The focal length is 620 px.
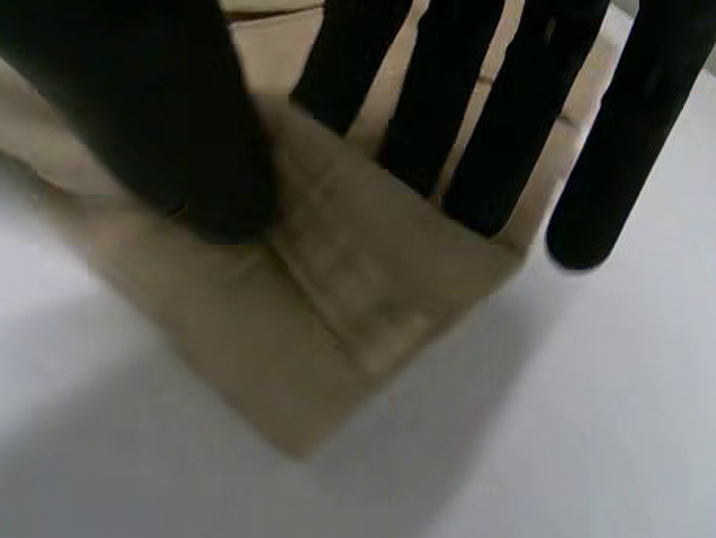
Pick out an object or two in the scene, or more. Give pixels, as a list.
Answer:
- cloth [340, 286]

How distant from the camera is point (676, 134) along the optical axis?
363 mm

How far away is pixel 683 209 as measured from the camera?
0.29 meters

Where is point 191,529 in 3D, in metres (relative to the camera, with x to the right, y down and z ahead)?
(-0.029, 0.046, 0.111)

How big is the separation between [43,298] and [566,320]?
0.15 metres

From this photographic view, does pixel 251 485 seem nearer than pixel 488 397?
Yes

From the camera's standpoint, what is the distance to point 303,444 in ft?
0.43

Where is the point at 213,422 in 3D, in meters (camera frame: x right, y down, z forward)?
(-0.029, 0.031, 0.126)

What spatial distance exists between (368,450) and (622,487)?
0.07 metres

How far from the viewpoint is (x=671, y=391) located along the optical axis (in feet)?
0.62

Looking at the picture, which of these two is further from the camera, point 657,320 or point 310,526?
point 657,320

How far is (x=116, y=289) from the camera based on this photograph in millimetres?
137

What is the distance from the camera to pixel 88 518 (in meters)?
0.11

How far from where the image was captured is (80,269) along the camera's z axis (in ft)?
0.45

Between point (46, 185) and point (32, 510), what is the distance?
77mm

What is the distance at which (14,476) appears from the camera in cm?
10.6

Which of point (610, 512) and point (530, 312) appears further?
point (530, 312)
